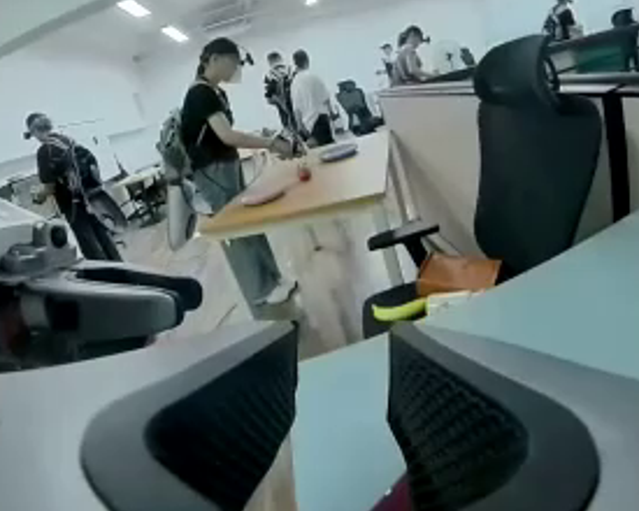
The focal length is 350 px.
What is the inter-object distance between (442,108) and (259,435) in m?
1.497

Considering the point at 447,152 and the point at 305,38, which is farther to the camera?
the point at 305,38

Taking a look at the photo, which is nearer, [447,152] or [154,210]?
[447,152]

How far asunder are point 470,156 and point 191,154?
4.578ft

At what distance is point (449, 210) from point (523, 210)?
86.2 centimetres

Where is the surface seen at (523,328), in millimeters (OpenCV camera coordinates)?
(299, 124, 488)

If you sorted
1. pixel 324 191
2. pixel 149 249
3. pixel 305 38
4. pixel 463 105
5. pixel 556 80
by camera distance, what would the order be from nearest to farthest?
pixel 556 80 → pixel 463 105 → pixel 324 191 → pixel 149 249 → pixel 305 38

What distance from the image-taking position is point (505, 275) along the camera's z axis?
982 mm

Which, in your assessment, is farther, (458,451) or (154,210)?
(154,210)

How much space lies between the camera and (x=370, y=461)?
415 mm

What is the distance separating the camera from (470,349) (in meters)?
0.093

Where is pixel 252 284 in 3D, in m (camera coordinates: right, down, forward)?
(-0.386, 0.174, 2.045)

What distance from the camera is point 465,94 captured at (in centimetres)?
110.5

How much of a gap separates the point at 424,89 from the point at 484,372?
5.635 ft

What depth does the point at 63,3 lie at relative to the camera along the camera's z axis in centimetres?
155.3

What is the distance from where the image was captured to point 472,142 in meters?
1.192

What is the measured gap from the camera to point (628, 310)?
1.367 ft

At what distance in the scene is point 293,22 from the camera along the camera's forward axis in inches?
172.31

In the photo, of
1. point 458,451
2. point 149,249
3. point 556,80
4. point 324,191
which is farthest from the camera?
point 149,249

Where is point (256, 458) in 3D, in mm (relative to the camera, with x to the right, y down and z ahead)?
(-17, 54, 92)

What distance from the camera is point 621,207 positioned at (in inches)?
25.85

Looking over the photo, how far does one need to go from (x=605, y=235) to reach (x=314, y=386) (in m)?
0.593

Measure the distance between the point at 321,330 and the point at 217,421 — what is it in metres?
1.823
